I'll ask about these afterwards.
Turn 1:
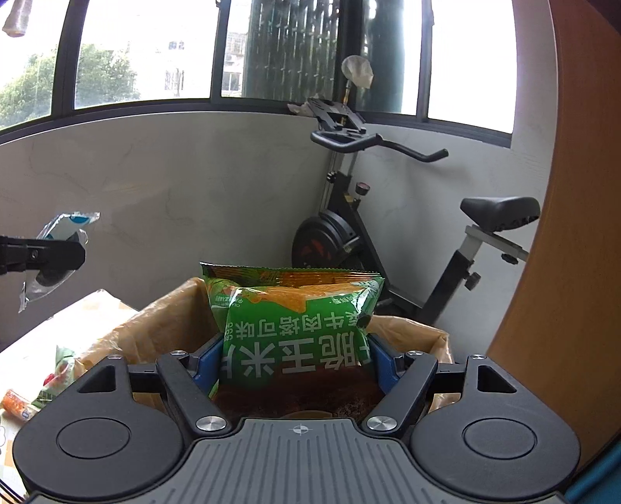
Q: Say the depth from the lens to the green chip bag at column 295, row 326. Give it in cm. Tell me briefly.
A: About 11.7 cm.
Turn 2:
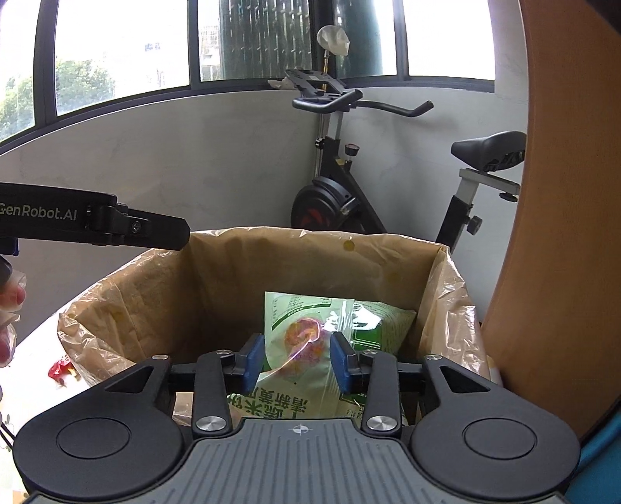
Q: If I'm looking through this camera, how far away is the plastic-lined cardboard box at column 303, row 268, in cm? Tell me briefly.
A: About 28.9 cm from the camera.
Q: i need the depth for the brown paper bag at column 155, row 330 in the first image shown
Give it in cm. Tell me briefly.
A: It's about 26.9 cm away.
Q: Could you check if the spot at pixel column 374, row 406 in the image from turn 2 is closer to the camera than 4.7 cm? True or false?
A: False
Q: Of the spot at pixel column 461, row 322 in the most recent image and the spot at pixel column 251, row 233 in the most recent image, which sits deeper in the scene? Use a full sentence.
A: My answer is the spot at pixel column 251, row 233 in the most recent image.
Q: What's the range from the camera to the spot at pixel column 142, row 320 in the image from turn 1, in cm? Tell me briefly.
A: It's about 25.8 cm away.
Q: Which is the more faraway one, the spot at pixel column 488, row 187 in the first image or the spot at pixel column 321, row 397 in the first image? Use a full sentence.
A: The spot at pixel column 488, row 187 in the first image is the farther one.
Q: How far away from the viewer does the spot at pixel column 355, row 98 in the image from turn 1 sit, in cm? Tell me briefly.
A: Roughly 142.8 cm.
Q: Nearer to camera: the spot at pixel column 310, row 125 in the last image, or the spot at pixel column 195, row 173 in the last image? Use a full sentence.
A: The spot at pixel column 195, row 173 in the last image is in front.
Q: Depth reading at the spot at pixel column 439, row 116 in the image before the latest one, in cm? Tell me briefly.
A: It's about 108.4 cm away.
